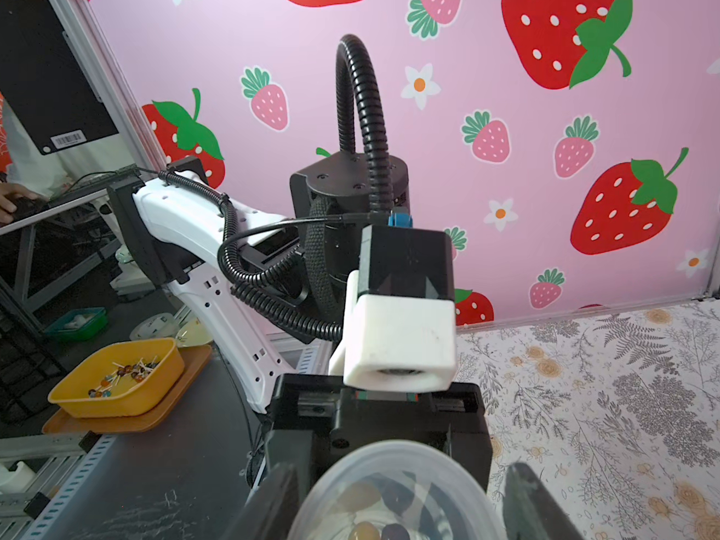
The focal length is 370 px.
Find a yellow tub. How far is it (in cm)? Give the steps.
Pixel: (132, 402)
Endpoints: (55, 386), (181, 373)
Apparent size = √((181 − 55)² + (386 − 373)²) = 127 px
Physical size ≈ 26.3 cm
Distance from the camera = focal length × physical size / apparent size = 370 × 26.3 / 127 = 76.6 cm
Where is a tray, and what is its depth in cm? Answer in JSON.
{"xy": [62, 422], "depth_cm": 76.7}
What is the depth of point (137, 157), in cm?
66.6
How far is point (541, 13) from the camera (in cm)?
54.2
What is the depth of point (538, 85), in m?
0.59
